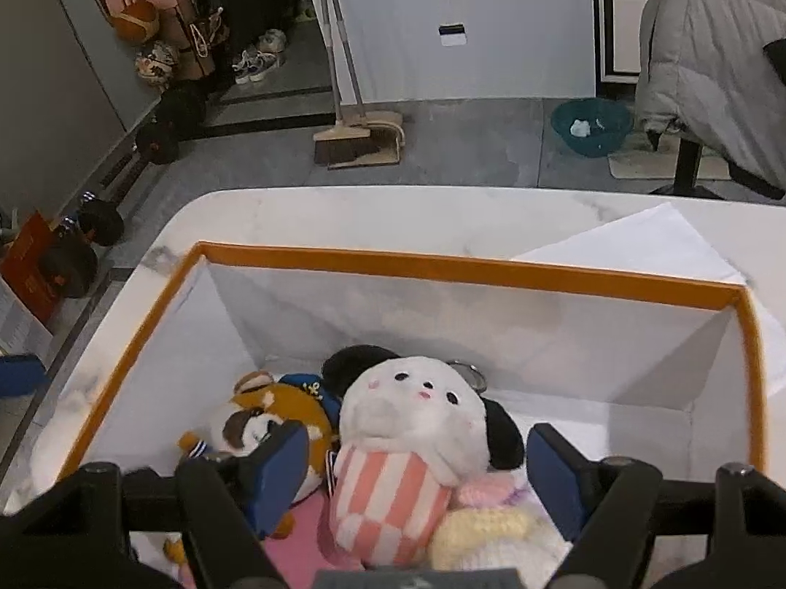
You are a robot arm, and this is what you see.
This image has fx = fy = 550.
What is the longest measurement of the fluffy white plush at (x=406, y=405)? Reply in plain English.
At full length, the fluffy white plush at (x=406, y=405) measures close to 77 millimeters.
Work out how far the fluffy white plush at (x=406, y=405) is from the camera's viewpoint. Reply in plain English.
The estimated depth of the fluffy white plush at (x=406, y=405) from the camera is 265 millimeters.
